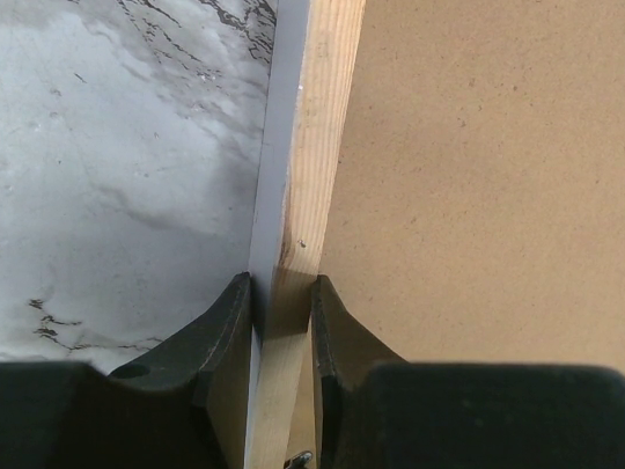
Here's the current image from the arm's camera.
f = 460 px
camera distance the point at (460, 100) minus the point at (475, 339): -0.047 metres.
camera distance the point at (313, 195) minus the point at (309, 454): -0.065 metres.
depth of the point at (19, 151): 0.109 metres.
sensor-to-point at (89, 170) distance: 0.118 metres.
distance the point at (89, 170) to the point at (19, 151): 0.017 metres.
